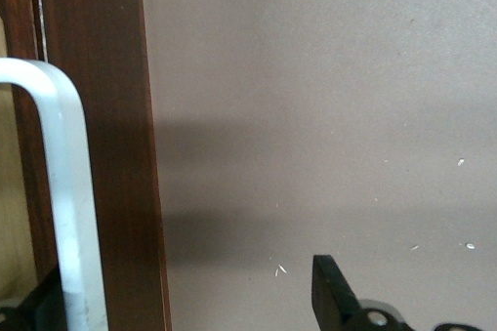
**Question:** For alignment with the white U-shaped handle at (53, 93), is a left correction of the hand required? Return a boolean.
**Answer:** True

